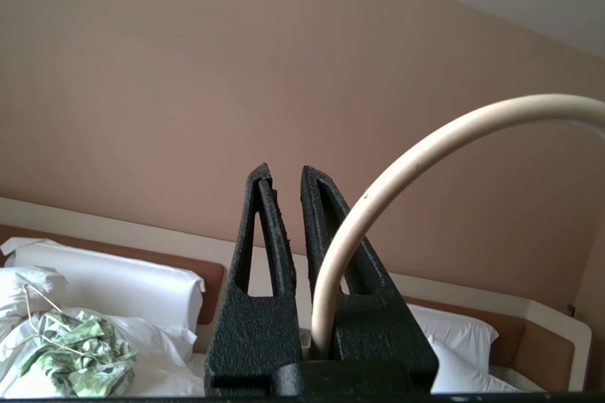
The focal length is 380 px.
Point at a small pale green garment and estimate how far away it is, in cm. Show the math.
Location: (96, 375)
Endpoints: (35, 338), (133, 377)
Apparent size = √((133 - 35)² + (377 - 338)²) = 105 px
True size ≈ 26.0 cm
Distance from the camera = focal length · true size / apparent size = 380 · 26.0 / 105 = 94.1 cm
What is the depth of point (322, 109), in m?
1.675
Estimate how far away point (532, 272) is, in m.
2.095
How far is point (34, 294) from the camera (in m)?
1.074
